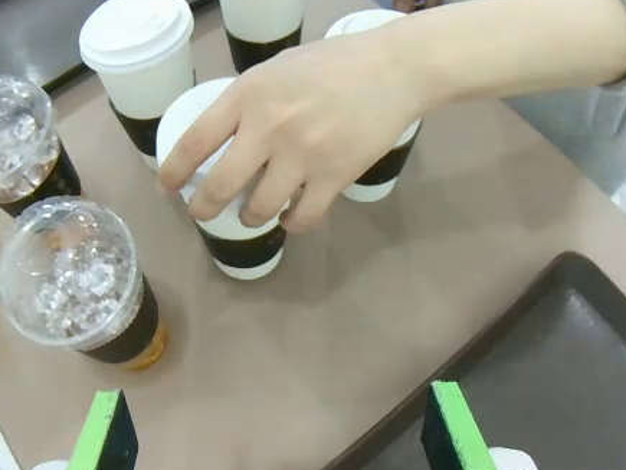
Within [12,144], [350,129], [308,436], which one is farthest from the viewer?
[308,436]

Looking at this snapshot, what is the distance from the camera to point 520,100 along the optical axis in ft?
1.902

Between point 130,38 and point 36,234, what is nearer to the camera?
point 36,234

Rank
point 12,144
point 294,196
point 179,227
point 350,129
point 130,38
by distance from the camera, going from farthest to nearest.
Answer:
point 179,227, point 130,38, point 12,144, point 294,196, point 350,129

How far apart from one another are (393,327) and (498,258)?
0.393 ft

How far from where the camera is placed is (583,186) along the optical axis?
49.1 centimetres

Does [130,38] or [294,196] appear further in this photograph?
[130,38]

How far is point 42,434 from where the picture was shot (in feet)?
1.217

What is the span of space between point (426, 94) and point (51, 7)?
23.21 inches

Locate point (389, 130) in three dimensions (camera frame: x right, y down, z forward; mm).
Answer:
(39, -54, 265)

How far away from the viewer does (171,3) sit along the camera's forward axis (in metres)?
0.357

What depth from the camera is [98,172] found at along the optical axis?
48.7 cm

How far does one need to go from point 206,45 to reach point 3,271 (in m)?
0.391

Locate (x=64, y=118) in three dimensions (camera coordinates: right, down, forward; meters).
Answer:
(-0.274, -0.126, 0.519)

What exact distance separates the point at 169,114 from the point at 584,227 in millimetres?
398

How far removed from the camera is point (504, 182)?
1.607ft

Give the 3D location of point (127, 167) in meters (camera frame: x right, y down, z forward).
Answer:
(-0.183, -0.066, 0.490)

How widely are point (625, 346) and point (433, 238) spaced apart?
8.19 inches

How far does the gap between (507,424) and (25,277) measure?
36.3cm

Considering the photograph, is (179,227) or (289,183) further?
(179,227)

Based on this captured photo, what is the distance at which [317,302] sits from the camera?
43.1 centimetres

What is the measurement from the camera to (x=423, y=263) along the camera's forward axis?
0.449 m

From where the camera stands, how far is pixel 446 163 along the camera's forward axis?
498 millimetres
